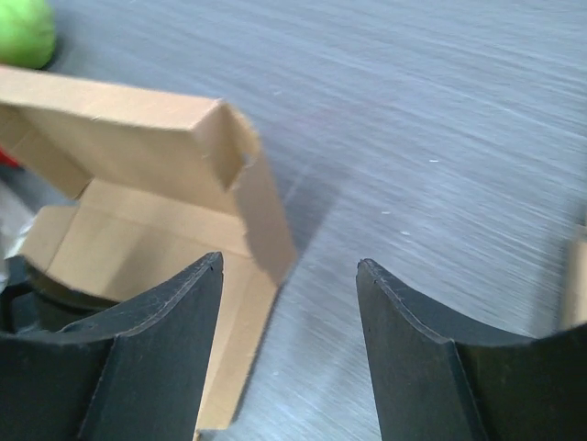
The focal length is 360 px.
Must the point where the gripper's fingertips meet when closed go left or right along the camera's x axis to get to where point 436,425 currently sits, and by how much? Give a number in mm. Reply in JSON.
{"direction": "right", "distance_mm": 31}

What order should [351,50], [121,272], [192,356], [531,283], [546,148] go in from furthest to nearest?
[351,50], [121,272], [546,148], [531,283], [192,356]

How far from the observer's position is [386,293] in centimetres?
10.1

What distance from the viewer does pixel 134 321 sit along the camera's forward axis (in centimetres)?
7.9

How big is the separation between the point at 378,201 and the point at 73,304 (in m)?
0.221

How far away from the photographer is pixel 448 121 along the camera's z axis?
0.293 metres

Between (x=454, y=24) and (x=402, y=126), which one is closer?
(x=402, y=126)

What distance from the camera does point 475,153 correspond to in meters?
0.280

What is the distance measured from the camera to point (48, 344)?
0.045 metres

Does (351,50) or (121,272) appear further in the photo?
(351,50)

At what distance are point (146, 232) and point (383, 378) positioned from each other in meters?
0.269

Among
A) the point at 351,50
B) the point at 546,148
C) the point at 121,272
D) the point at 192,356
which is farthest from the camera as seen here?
the point at 351,50

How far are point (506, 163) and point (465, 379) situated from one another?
0.872 feet

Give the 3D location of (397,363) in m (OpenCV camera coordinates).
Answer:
(0.026, 0.036, 0.089)

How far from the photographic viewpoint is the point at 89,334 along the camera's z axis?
0.219 ft

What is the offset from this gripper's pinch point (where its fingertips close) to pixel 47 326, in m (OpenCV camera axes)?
(-0.125, 0.037, 0.034)

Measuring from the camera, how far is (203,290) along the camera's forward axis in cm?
11.7

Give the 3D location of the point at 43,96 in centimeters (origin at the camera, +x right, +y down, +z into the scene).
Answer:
(-13.7, -6.7, 19.3)

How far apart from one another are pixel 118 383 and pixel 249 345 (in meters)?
0.217

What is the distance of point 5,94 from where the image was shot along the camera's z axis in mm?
197

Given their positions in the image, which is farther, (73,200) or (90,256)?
(73,200)

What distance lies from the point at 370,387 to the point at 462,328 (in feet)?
0.634

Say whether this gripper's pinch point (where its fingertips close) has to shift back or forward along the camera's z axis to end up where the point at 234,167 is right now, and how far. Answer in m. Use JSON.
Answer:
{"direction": "forward", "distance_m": 0.064}

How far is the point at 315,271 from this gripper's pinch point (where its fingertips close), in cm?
13.0

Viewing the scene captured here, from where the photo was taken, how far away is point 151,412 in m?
0.077

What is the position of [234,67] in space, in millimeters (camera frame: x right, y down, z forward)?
(-60, -152, 357)
